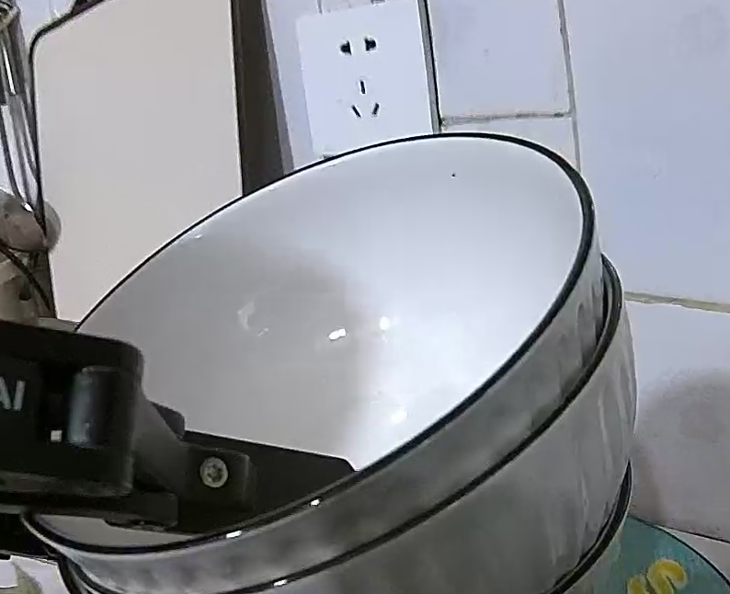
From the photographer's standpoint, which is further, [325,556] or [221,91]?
[221,91]

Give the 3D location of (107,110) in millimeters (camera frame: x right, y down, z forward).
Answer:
(-196, -153, 498)

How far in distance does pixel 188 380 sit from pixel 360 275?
0.047 meters

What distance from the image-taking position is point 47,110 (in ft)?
1.805

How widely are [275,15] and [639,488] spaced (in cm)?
36.5

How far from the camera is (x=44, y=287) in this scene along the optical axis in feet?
1.978

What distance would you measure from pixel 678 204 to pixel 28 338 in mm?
309

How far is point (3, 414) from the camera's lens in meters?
0.080

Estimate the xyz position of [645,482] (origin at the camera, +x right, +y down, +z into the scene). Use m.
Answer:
(0.161, 0.099, 0.358)

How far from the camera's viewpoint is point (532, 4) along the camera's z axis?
327 millimetres

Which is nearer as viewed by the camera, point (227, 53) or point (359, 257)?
point (359, 257)

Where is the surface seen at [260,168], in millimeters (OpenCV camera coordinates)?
(-66, -84, 437)

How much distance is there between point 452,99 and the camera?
370mm

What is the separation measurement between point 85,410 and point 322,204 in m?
0.088

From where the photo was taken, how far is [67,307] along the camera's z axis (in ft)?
1.900

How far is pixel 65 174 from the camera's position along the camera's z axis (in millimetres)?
546

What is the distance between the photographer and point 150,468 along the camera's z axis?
95 mm

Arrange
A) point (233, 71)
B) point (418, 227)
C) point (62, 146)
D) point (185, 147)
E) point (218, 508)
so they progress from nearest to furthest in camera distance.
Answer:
point (218, 508) → point (418, 227) → point (233, 71) → point (185, 147) → point (62, 146)

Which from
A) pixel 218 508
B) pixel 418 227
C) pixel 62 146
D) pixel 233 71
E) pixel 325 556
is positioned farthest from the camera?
pixel 62 146

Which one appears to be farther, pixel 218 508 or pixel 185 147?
pixel 185 147

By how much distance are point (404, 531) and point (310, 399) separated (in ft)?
0.297

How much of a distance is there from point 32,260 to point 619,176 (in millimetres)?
513

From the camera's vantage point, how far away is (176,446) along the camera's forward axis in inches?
3.95
